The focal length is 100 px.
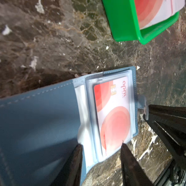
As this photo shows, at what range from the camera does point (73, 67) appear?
102 millimetres

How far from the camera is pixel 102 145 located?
0.119 metres

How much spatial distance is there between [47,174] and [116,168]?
10.8 cm

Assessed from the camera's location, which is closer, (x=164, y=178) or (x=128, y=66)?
(x=128, y=66)

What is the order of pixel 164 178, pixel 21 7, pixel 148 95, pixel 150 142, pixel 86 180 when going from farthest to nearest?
pixel 164 178, pixel 150 142, pixel 148 95, pixel 86 180, pixel 21 7

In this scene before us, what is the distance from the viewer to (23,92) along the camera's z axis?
0.084 meters

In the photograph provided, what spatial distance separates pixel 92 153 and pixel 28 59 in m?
0.103

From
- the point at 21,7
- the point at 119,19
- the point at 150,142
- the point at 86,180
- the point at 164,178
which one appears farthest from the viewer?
the point at 164,178

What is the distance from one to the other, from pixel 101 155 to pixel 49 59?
10.8 cm

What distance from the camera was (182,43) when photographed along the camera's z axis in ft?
0.771

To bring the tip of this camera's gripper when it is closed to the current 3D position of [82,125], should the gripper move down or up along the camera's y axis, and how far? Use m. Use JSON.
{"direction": "up", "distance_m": 0.018}

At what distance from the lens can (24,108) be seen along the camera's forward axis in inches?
2.98

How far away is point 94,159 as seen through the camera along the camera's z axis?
0.387 feet

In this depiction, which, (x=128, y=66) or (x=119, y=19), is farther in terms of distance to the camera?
(x=128, y=66)

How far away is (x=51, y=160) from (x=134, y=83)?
0.401 feet

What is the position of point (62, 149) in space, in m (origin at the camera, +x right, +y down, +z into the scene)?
(-0.026, 0.045, 0.093)

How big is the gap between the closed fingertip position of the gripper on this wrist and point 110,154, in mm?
40

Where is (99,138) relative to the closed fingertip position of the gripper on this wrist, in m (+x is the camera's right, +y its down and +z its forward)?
(0.000, -0.002, 0.019)

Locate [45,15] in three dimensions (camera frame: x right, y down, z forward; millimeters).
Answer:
(-38, -57, 84)

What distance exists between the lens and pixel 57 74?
0.095m

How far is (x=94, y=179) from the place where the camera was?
0.134 m

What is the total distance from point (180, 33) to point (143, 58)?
6.20 inches

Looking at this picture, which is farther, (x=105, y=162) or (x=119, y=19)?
(x=105, y=162)

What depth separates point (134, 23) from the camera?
0.280ft

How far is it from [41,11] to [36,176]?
0.390 feet

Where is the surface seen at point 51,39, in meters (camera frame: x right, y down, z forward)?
(-0.034, -0.042, 0.089)

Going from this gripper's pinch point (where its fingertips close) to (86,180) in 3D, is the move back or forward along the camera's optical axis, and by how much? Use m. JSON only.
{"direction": "forward", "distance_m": 0.031}
